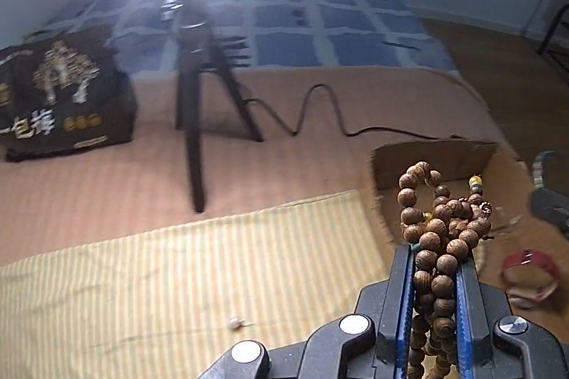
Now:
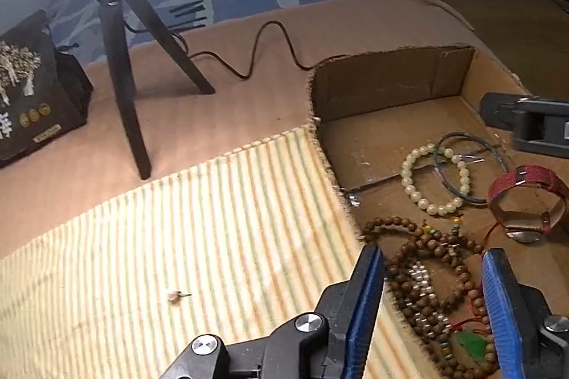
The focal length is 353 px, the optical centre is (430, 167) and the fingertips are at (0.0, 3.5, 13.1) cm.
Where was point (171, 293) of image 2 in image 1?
[233, 321]
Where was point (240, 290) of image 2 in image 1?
[299, 325]
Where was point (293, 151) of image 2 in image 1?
[342, 212]
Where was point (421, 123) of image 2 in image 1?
[447, 199]
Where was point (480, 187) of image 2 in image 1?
[492, 260]
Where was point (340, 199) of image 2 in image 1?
[381, 259]
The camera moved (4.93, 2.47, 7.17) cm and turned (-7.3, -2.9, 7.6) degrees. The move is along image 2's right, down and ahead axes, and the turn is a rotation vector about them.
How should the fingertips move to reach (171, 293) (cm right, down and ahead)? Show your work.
Match in image 1: (233, 321)
Lens distortion: too large to triangulate
Estimated depth ≈ 18.6 cm
Right of the camera ≈ -18.1 cm
Down from the camera ≈ 8.8 cm
Offset = (right, down, depth) - fingertips = (-18.1, 8.8, 18.6) - (0.0, 3.5, 13.1) = (-18.1, 5.3, 5.5) cm
Between the fingers? no
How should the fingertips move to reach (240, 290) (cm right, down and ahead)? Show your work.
Match in image 1: (299, 325)
Lens distortion: too large to triangulate
Estimated depth ≈ 20.3 cm
Right of the camera ≈ -12.8 cm
Down from the camera ≈ 8.3 cm
Offset = (right, down, depth) - fingertips = (-12.8, 8.3, 20.3) - (0.0, 3.5, 13.1) = (-12.8, 4.8, 7.2) cm
Between the fingers? no
